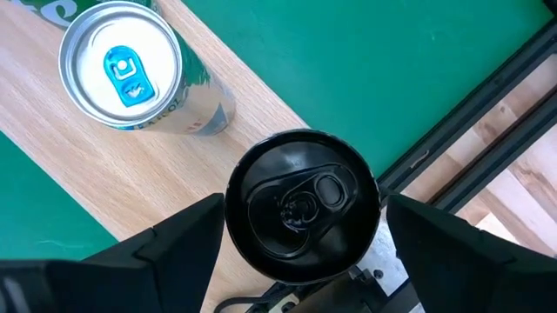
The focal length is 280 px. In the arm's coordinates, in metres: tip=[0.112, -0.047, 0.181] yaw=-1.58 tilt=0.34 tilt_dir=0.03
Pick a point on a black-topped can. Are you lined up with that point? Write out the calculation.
Black-topped can: at (303, 204)
Spot straight below the gripper: (309, 206)
Offset right in the picture ~ -0.003 m
Offset up in the picture ~ 0.002 m
Picture right, in the arm's axes = (cos(yaw), sin(yaw)) = (cos(-1.58), sin(-1.58)) = (-0.009, -1.000)
Picture up, in the arm's axes = (-sin(yaw), cos(yaw)) = (1.000, -0.009)
Move = offset right * picture right + offset up * picture up = -0.003 * (-0.009, -1.000) + 0.002 * (1.000, -0.009) = (0.002, 0.003) m
New position = tip + move = (0.112, -0.047) + (0.002, 0.003) = (0.114, -0.044) m
Length of the move = sqrt(0.002**2 + 0.003**2) = 0.004 m
Lined up (within 0.02 m)? 0.004 < 0.02, so yes
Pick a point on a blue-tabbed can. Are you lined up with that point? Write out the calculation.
Blue-tabbed can: at (122, 64)
Spot straight below the gripper: (309, 206)
Offset right in the picture ~ -0.080 m
Offset up in the picture ~ 0.058 m
Picture right, in the arm's axes = (cos(yaw), sin(yaw)) = (cos(-1.58), sin(-1.58)) = (-0.009, -1.000)
Picture up, in the arm's axes = (-sin(yaw), cos(yaw)) = (1.000, -0.009)
Move = offset right * picture right + offset up * picture up = -0.080 * (-0.009, -1.000) + 0.058 * (1.000, -0.009) = (0.059, 0.079) m
New position = tip + move = (0.112, -0.047) + (0.059, 0.079) = (0.171, 0.032) m
Length of the move = sqrt(0.059**2 + 0.079**2) = 0.099 m
Lined up (within 0.02 m)? 0.099 >= 0.02, so no
